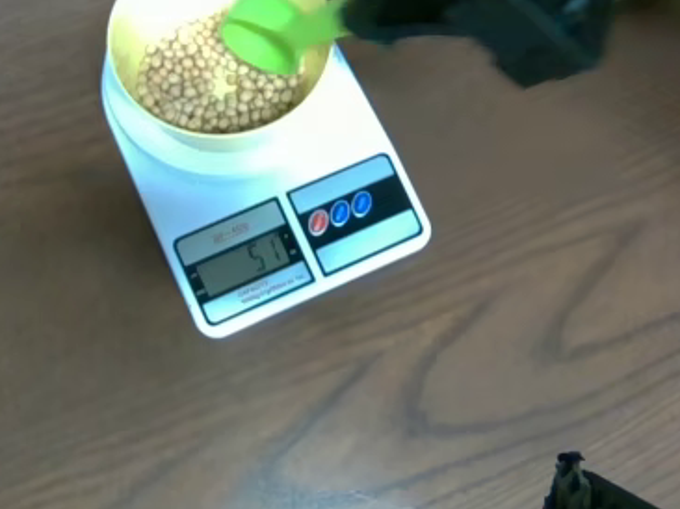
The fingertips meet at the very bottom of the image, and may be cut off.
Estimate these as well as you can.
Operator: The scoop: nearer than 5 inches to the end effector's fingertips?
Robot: no
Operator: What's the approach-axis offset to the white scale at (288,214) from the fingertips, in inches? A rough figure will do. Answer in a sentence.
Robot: Along the tool axis, the white scale sits beyond the tool tip by 11 inches.
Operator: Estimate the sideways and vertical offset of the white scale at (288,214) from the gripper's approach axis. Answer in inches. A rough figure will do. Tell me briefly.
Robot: You'd move 1 inch right and 2 inches down.
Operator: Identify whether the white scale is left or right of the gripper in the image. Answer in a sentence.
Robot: From the hand's current position, the white scale is to the right.
